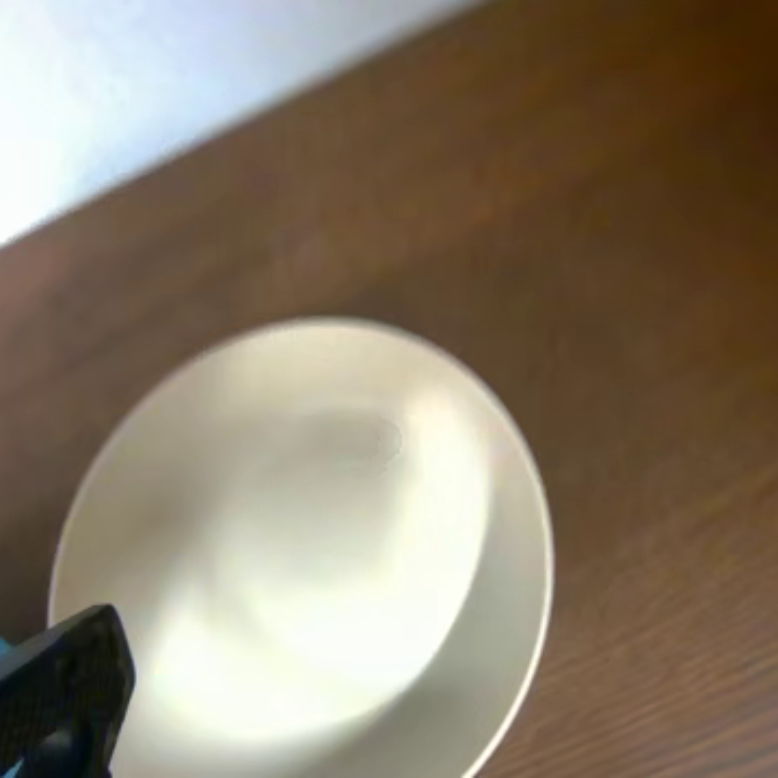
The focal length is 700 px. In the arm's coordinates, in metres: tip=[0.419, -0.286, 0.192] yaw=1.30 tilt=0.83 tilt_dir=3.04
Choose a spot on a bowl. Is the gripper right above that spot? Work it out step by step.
Bowl: at (310, 532)
Where the gripper would land: (555, 660)
Error right in the picture ≈ -0.106 m
Error up in the picture ≈ 0.053 m
Picture right, in the arm's axes = (cos(yaw), sin(yaw)) = (cos(1.30), sin(1.30)) = (0.267, 0.964)
Picture up, in the arm's axes = (-sin(yaw), cos(yaw)) = (-0.964, 0.267)
Move = error right * picture right + error up * picture up = -0.106 * (0.267, 0.964) + 0.053 * (-0.964, 0.267) = (-0.079, -0.088) m
Goal = tip + move = (0.419, -0.286) + (-0.079, -0.088) = (0.340, -0.374) m
Distance to move = sqrt((-0.079)^2 + (-0.088)^2) = 0.118 m
Lined up (within 0.02 m)? 0.118 >= 0.02, so no
